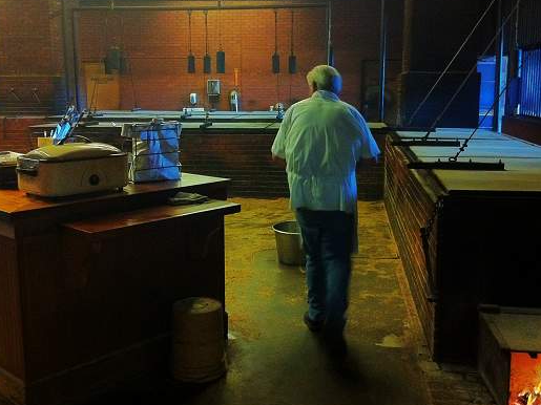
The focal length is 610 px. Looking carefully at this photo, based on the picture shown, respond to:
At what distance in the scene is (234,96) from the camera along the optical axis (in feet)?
40.7

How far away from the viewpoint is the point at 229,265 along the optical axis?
5454 millimetres

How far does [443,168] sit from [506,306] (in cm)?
121

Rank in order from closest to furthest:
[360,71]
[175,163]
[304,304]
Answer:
1. [175,163]
2. [304,304]
3. [360,71]

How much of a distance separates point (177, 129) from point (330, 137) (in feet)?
3.06

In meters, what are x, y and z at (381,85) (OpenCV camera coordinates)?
(1.60, -1.68, 8.69)

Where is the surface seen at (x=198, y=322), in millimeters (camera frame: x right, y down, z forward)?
(-390, 647, 3300)

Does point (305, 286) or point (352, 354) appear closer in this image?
point (352, 354)

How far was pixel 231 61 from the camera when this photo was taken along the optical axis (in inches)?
506

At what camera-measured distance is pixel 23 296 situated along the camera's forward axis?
113 inches

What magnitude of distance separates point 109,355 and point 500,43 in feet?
22.8

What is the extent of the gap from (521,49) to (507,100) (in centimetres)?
107

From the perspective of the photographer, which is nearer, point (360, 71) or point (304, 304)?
point (304, 304)

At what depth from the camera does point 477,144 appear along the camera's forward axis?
19.9 ft

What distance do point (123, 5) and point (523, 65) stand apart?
8.25 metres

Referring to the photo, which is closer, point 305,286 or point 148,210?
point 148,210

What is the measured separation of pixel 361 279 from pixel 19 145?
23.7 feet

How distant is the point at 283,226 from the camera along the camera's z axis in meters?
5.61

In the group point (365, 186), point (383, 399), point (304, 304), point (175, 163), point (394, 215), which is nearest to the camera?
point (383, 399)

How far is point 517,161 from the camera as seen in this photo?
466 cm

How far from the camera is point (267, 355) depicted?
3.66 metres

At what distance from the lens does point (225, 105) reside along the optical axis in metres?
12.9

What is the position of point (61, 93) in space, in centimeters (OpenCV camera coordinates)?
(-366, -190, 1062)
